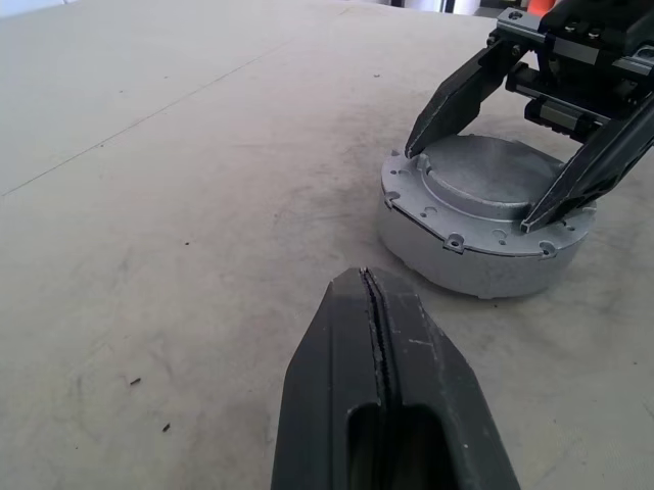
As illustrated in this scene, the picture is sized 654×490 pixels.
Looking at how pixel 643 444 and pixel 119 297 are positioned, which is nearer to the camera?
pixel 643 444

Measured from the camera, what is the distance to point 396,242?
17.7 centimetres

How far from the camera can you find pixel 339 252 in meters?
0.187

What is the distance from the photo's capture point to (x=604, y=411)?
129 millimetres

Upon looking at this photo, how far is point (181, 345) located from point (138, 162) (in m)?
0.145

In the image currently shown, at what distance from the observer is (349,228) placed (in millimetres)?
200

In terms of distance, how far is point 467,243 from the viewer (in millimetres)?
153

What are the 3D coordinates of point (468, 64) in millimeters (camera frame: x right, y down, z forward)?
(70, -90, 195)

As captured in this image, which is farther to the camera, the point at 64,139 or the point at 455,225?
the point at 64,139

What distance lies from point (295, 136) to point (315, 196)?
0.238 feet

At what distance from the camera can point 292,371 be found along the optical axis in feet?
0.221

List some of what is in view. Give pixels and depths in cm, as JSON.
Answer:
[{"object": "motor housing", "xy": [481, 267], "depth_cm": 15.5}]

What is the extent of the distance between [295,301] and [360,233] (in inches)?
2.07

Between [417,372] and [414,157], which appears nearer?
[417,372]

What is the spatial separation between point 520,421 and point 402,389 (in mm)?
94

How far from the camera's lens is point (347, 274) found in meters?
0.093

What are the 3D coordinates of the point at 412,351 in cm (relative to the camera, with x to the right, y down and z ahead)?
(1.4, 1.7, 6.4)

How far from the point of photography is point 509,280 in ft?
0.512
